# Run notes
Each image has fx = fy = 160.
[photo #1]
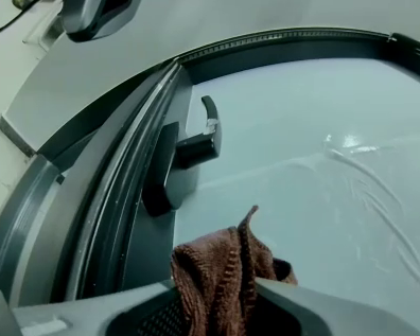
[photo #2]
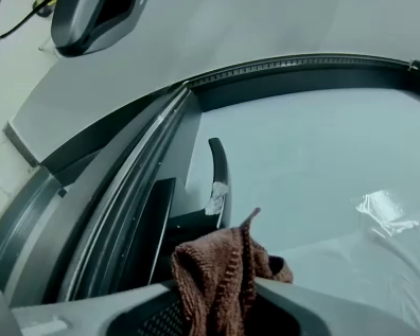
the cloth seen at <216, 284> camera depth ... 0.069 m
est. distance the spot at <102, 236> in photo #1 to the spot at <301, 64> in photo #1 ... 0.558 m
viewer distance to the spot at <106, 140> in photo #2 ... 0.578 m
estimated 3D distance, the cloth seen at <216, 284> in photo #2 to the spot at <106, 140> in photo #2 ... 0.673 m
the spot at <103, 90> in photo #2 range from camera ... 0.506 m
